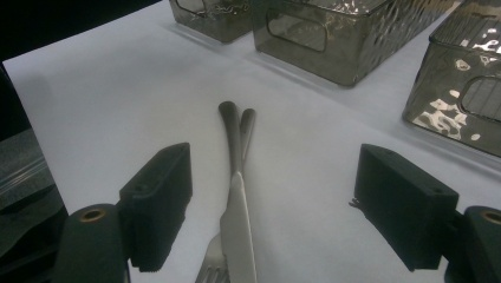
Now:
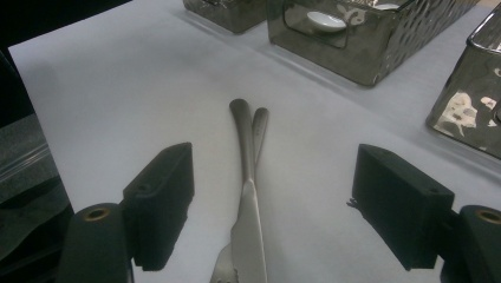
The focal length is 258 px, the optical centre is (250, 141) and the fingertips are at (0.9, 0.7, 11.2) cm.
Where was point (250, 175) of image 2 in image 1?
[238, 169]
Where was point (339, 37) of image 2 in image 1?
[319, 41]
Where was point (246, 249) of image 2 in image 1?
[234, 236]
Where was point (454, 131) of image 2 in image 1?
[427, 123]
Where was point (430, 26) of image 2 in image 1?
[403, 30]
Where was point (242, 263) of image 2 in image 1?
[231, 249]
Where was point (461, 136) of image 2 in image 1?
[434, 127]
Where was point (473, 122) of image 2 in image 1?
[442, 113]
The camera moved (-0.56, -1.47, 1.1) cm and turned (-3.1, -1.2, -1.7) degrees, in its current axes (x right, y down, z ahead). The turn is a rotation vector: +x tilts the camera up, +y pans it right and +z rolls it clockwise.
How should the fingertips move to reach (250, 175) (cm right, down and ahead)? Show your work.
Match in image 1: (238, 169)
Lens distortion: small
Corrected for the turn = (238, 169) rotated by (3.1, 1.2, 1.7) degrees = (243, 155)
Parallax in y = 155 - 175 = -20 px
Pixels from centre = 155 - 141 = 14 px
Depth = (focal length * move down - pixels from centre * move ahead) / parallax = (258 * (-1.47) - 14 * 1.1) / (-20) = (-379.26 - 15.4) / (-20) = -394.66 / (-20) = 19.7 cm
Right of the camera = (x - centre x) * depth / focal length = (250 - 250) * 19.7 / 258 = 0.0 cm
Down from the camera = (y - centre y) * depth / focal length = (175 - 141) * 19.7 / 258 = 2.6 cm
From the fingertips = (right, down, depth) - fingertips = (0.0, 2.6, 19.7) - (0.9, 0.7, 11.2) = (-0.9, 1.9, 8.5) cm
Between the fingers? no
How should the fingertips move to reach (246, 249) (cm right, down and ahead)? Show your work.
Match in image 1: (234, 236)
Lens distortion: small
Corrected for the turn = (234, 236) rotated by (3.1, 1.2, 1.7) degrees = (237, 220)
Parallax in y = 220 - 249 = -29 px
Pixels from centre = 220 - 141 = 79 px
Depth = (focal length * move down - pixels from centre * move ahead) / parallax = (258 * (-1.47) - 79 * 1.1) / (-29) = (-379.26 - 86.9) / (-29) = -466.16 / (-29) = 16.1 cm
Right of the camera = (x - centre x) * depth / focal length = (246 - 250) * 16.1 / 258 = -0.2 cm
Down from the camera = (y - centre y) * depth / focal length = (249 - 141) * 16.1 / 258 = 6.7 cm
From the fingertips = (right, down, depth) - fingertips = (-0.2, 6.7, 16.1) - (0.9, 0.7, 11.2) = (-1.1, 6.0, 4.9) cm
Between the fingers? no
